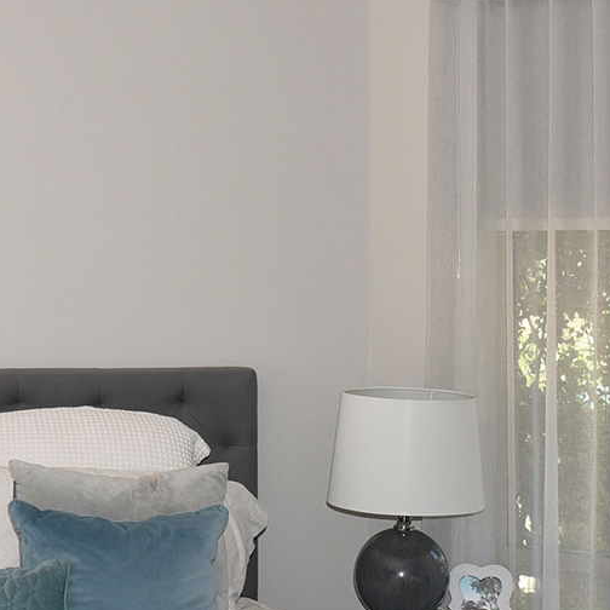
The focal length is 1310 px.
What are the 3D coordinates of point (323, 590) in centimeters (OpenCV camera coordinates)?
(5, 83, 387)

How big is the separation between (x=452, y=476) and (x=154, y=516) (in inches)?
31.6

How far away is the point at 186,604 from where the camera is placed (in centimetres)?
275

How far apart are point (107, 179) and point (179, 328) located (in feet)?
1.58

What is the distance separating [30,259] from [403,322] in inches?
43.4

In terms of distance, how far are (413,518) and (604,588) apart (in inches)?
22.5

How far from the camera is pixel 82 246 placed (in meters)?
3.80

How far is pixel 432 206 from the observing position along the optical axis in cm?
375

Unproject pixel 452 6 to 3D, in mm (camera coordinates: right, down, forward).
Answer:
(420, -854, 3735)

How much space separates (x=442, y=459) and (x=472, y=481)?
0.12 metres

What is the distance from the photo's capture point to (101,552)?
8.98 ft

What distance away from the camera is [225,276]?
3841 mm

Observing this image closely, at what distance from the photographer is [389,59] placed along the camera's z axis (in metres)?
3.88

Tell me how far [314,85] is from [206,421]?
41.0 inches

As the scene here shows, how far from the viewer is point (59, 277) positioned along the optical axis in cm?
379

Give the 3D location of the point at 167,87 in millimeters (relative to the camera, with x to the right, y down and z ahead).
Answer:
(-403, -637, 3821)

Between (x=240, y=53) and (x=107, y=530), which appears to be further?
(x=240, y=53)

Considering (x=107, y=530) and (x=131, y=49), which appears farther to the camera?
(x=131, y=49)

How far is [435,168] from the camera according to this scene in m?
3.74

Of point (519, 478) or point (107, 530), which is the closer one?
point (107, 530)

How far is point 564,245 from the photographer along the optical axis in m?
3.57
